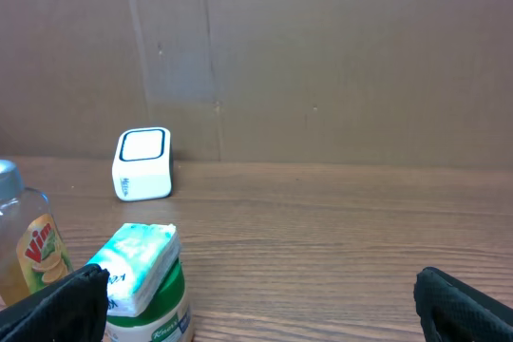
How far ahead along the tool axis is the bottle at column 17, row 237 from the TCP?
13.3 centimeters
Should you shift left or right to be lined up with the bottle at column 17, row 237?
left
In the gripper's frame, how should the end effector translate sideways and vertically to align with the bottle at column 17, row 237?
20.9 centimeters left and 8.4 centimeters down
